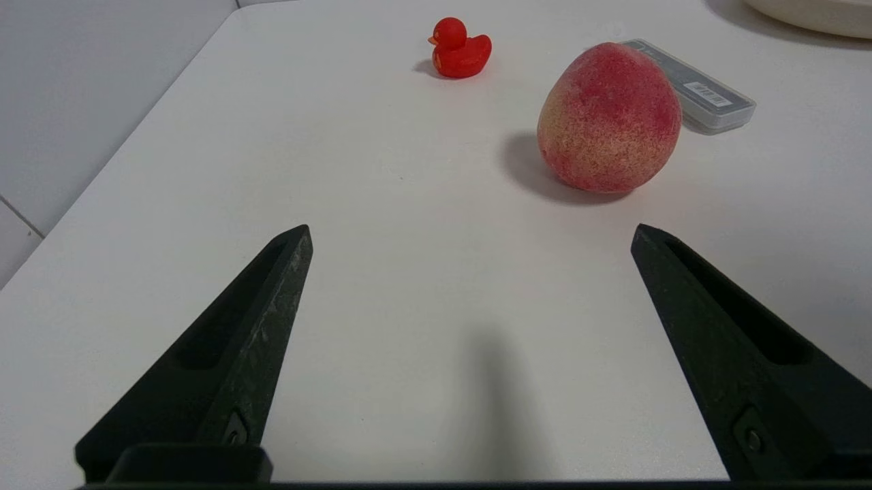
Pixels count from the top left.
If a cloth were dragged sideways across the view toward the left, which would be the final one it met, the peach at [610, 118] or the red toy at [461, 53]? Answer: the red toy
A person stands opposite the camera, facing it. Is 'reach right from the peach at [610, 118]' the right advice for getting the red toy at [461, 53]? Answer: yes
